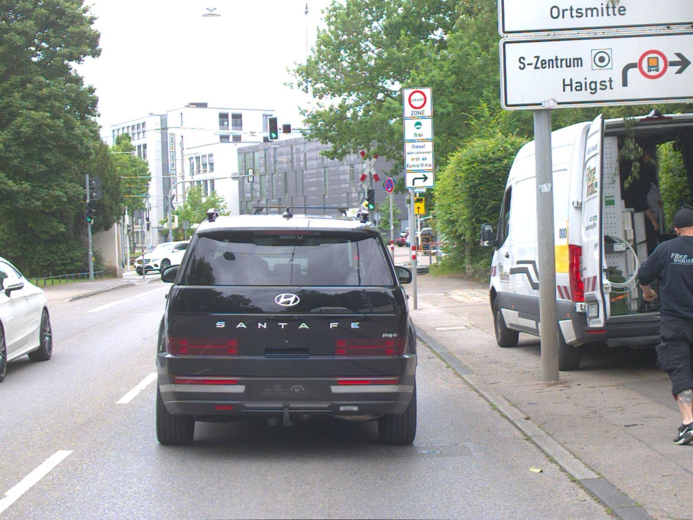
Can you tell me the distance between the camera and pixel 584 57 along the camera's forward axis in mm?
14527

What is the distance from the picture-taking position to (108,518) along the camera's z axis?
819 cm

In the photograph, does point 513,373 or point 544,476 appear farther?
point 513,373

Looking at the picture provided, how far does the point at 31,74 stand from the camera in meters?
52.6

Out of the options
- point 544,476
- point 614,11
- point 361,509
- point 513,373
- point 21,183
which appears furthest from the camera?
point 21,183

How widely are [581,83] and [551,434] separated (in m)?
4.40

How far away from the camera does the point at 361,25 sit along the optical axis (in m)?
53.4

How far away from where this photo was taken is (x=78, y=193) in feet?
169

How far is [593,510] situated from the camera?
8.49 meters

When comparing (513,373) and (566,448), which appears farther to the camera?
(513,373)

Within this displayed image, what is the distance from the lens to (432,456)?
10.7m

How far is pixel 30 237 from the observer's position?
208 ft

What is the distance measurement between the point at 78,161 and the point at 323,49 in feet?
40.6

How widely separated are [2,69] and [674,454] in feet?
160

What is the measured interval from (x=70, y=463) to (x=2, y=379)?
6.91m

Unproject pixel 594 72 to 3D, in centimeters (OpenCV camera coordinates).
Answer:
(242, -182, 1453)

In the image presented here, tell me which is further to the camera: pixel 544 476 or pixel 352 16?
pixel 352 16

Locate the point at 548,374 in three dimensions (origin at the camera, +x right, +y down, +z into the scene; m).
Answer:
(2.13, 1.20, 15.69)

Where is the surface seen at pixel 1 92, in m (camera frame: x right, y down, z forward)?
(-11.83, -5.70, 50.73)

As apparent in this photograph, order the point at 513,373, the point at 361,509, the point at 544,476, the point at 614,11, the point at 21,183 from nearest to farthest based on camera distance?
the point at 361,509
the point at 544,476
the point at 614,11
the point at 513,373
the point at 21,183

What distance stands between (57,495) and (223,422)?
4.58 ft

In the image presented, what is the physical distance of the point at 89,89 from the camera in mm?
50972

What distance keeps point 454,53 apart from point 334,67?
5.41 meters
